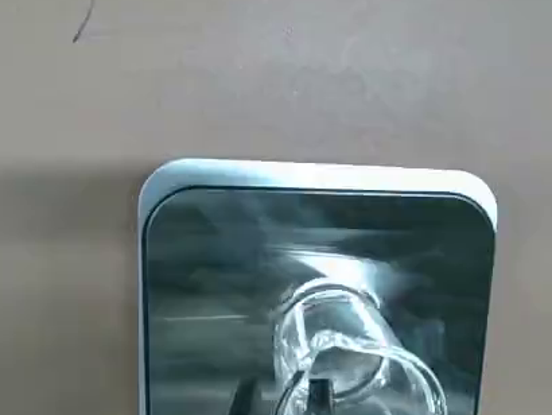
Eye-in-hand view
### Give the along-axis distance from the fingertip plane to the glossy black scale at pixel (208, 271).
4.8 centimeters

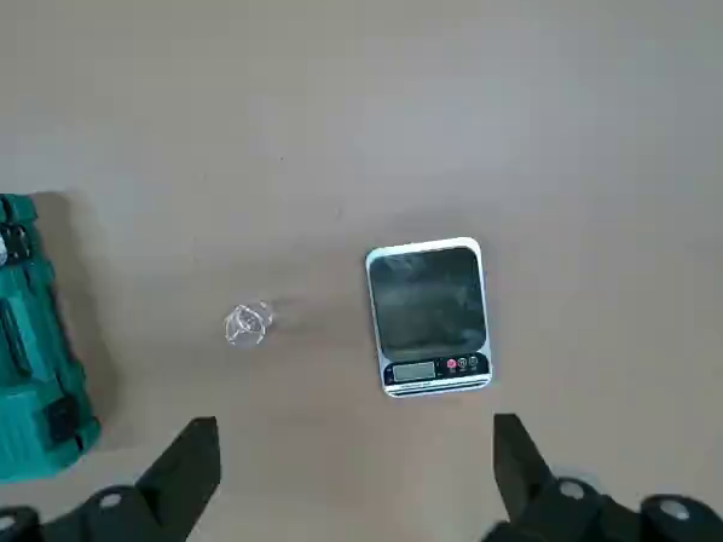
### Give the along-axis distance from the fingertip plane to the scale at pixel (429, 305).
43.6 centimeters

